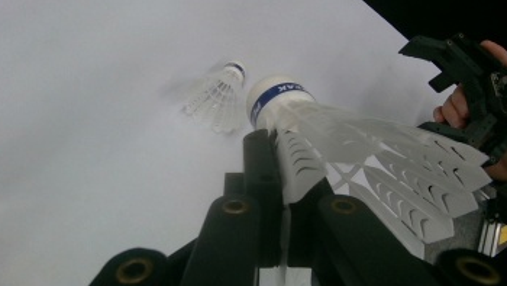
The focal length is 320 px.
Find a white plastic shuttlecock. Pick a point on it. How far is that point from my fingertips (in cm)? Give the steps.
Where the fingertips would meet: at (267, 157), depth: about 11.4 cm
White plastic shuttlecock: at (216, 103), depth: about 33.8 cm
Forward = object depth - fingertip depth = 33.8 - 11.4 = 22.4 cm
Right of the fingertips: about -3.6 cm
Down from the fingertips: about -4.3 cm
Total distance = sqrt(forward^2 + right^2 + down^2) = sqrt(22.4^2 + (-3.6)^2 + (-4.3)^2) = 23.1 cm
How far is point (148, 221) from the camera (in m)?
0.27
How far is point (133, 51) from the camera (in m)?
0.33
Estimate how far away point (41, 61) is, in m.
0.29
